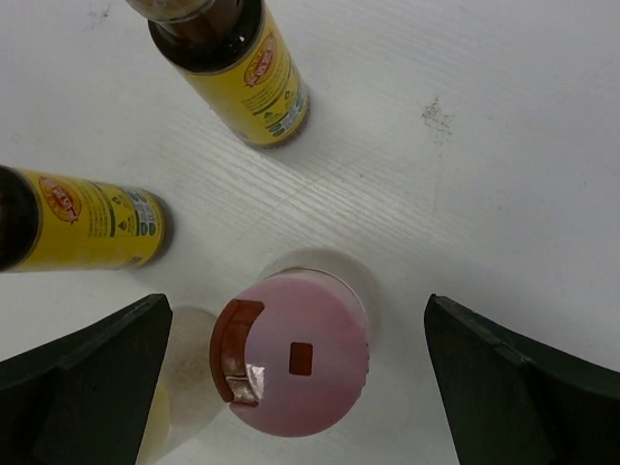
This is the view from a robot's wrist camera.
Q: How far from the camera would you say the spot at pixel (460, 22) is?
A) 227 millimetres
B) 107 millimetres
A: A) 227 millimetres
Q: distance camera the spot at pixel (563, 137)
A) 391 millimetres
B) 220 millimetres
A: B) 220 millimetres
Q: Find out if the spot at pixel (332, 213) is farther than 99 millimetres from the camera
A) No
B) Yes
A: B) Yes
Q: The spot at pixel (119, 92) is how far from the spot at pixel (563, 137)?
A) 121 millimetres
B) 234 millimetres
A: B) 234 millimetres
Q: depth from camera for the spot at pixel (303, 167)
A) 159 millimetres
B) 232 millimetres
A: B) 232 millimetres
